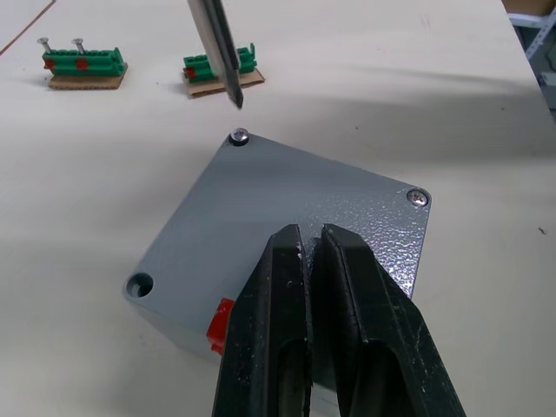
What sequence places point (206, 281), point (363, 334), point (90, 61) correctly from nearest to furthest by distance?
point (363, 334)
point (206, 281)
point (90, 61)

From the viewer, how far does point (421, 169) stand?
20.3 cm

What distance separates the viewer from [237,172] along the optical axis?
11.7 centimetres

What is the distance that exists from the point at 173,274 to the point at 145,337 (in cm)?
6.1

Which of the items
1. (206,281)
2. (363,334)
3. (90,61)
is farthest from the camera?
(90,61)

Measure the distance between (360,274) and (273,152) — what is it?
0.07 metres

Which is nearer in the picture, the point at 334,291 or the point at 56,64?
the point at 334,291

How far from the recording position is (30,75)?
24.4 cm

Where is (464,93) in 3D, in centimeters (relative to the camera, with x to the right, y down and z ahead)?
(13.1, -8.0, 24.1)

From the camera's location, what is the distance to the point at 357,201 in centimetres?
11.0

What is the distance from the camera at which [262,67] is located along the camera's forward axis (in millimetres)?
253

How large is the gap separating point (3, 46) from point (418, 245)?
13.14 inches

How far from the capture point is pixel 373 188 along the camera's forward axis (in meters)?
0.11

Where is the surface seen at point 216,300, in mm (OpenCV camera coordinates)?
(-17, 26, 93)

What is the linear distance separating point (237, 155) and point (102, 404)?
0.11 meters

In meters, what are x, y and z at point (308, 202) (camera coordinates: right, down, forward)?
(0.009, -0.001, 0.109)

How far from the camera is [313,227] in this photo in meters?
0.10

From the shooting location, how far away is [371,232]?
10.4 cm

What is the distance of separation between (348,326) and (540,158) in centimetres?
21.0

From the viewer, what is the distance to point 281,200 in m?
0.11

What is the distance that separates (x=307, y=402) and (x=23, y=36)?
345 mm

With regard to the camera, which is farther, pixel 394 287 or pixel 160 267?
pixel 160 267
